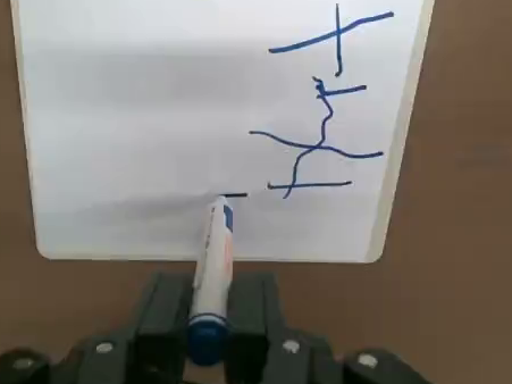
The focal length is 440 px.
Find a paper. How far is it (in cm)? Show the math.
Location: (159, 75)
Edge pixels: (18, 72), (419, 72)
Size in the image = 419 - 18 = 401 px
True size ≈ 22.1 cm
Distance = focal length * true size / size in the image = 440 * 22.1 / 401 = 24.2 cm
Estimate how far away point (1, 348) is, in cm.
30.0
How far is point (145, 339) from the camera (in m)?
0.106
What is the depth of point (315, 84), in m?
0.248
